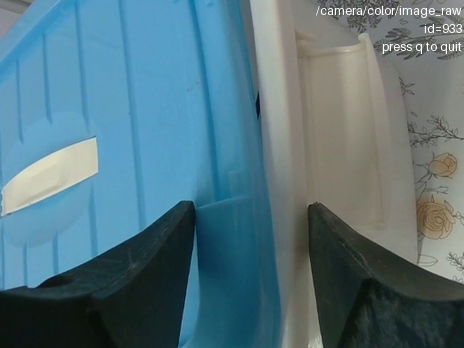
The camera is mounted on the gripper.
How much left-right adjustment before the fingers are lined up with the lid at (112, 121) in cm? Estimate: 6.9 centimeters to the left.
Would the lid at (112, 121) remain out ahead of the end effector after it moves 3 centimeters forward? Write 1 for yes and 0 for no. 1
